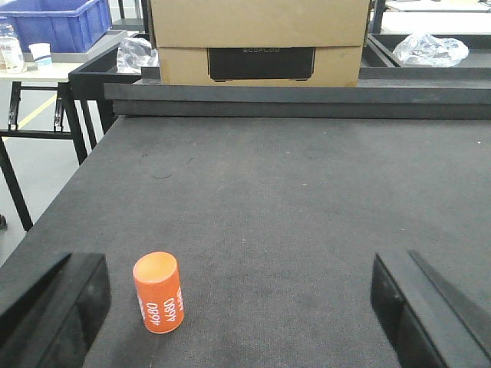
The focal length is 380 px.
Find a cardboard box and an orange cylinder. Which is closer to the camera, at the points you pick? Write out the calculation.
Cardboard box: pixel (213, 42), depth ≈ 83.6 cm
Orange cylinder: pixel (156, 271), depth ≈ 39.0 cm
Comparison: 39.0 < 83.6
Answer: orange cylinder
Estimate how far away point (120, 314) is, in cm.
44.0
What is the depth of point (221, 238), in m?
0.549
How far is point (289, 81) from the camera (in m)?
0.886
